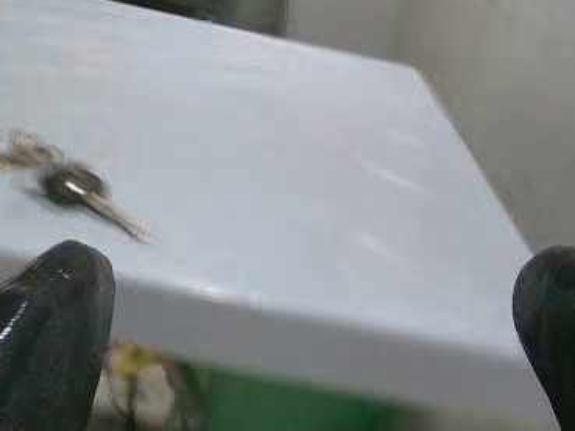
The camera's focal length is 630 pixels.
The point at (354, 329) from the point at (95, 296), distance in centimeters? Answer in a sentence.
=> That's roughly 22.5 cm.
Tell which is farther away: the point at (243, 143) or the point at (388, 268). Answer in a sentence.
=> The point at (243, 143) is further.
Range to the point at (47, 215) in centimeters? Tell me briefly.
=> 33.7 cm from the camera.
